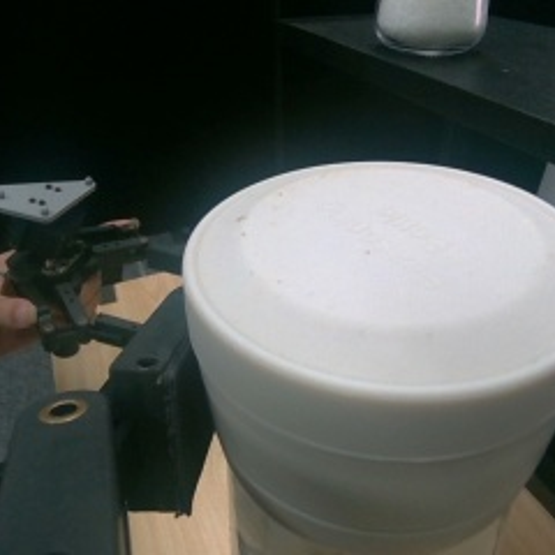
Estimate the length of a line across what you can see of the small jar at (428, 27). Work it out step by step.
True size ≈ 6.3 cm
Opposite edges: (375, 27), (484, 27)
Size in pixels = 484 - 375 = 109 px
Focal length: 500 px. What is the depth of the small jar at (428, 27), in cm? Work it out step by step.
Depth = focal length × true size / size in pixels = 500 × 6.3 / 109 = 28.9 cm
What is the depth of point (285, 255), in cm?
6.4
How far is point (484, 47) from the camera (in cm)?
32.6
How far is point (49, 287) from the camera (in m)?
0.377
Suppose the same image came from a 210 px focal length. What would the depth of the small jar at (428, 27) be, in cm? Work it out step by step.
Depth = focal length × true size / size in pixels = 210 × 6.3 / 109 = 12.1 cm
